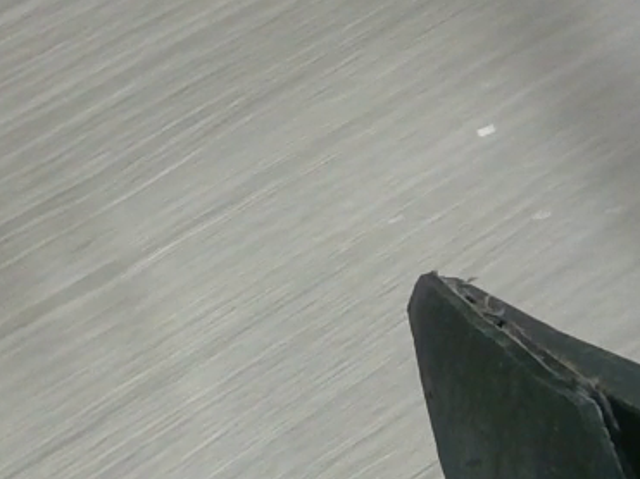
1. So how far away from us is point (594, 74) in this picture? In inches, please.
19.5 in or so.
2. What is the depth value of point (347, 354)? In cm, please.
43.7 cm, roughly.
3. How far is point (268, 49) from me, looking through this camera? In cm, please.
It's roughly 42.8 cm from the lens.
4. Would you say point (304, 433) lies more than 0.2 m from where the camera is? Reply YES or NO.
YES
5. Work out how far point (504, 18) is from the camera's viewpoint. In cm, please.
Roughly 47.6 cm.
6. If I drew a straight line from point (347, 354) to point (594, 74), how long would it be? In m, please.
~0.239 m
